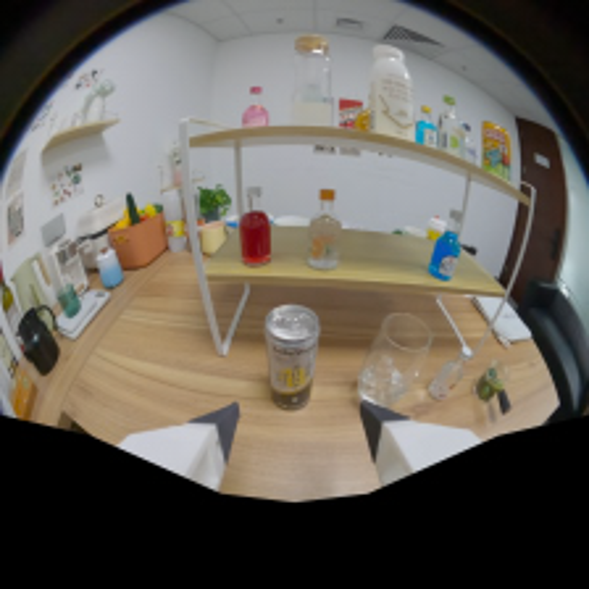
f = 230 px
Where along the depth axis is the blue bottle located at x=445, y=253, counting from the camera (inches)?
About 10.0 inches from the camera.
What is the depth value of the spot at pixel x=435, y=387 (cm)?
Roughly 28.5 centimeters from the viewpoint.
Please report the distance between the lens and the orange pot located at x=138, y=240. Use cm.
It's about 57.2 centimeters away.
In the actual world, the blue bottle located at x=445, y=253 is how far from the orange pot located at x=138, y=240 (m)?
Roughly 0.761 meters in a straight line.
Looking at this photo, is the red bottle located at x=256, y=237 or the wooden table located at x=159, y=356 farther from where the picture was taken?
It's the wooden table.
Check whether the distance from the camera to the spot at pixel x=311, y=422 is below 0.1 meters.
nope
